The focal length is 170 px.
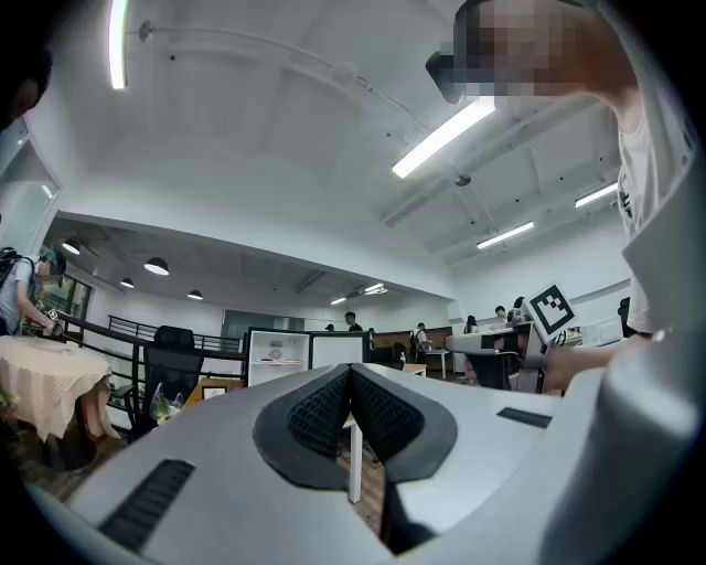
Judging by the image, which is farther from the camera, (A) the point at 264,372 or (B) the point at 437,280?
(B) the point at 437,280

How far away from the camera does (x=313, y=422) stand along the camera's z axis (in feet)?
0.218

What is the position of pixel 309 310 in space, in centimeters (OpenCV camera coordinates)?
(-137.3, 95.1, 557.0)

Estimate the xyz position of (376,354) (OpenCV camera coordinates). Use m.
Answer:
(0.356, 0.946, 2.073)

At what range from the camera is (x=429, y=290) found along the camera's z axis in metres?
3.538

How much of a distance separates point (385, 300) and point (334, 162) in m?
4.741

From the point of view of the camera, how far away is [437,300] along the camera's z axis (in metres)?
4.834

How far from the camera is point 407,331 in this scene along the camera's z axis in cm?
519.4

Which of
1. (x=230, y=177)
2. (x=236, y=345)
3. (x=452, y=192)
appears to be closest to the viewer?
(x=230, y=177)

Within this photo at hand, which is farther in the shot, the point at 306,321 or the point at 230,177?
the point at 306,321

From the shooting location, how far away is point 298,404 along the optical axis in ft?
0.200

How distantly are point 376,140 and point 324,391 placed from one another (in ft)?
9.322

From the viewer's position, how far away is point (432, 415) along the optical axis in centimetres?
4.8

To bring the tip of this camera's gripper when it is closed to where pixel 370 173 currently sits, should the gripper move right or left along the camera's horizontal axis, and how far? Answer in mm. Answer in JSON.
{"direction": "right", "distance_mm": 332}

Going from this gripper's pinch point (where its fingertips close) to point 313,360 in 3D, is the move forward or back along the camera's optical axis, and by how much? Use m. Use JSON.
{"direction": "forward", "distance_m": 0.887}

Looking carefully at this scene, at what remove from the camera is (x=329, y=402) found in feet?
0.263

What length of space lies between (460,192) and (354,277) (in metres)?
2.435

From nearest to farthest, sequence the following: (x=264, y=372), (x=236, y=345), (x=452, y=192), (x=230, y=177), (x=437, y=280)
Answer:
1. (x=264, y=372)
2. (x=230, y=177)
3. (x=452, y=192)
4. (x=437, y=280)
5. (x=236, y=345)

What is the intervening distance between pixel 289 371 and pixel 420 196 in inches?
123.97

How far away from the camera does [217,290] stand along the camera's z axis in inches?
172.49

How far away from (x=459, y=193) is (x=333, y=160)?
87.64 inches

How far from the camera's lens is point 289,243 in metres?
2.017

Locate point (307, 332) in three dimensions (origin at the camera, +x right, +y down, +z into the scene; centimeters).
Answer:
(-28.8, 33.9, 108.9)

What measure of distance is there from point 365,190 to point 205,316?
597.0cm

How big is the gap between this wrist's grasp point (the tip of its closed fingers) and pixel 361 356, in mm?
836

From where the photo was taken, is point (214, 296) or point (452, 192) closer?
point (452, 192)

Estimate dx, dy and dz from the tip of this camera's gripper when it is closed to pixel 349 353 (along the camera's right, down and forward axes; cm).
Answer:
(-1.0, 35.1, 79.7)
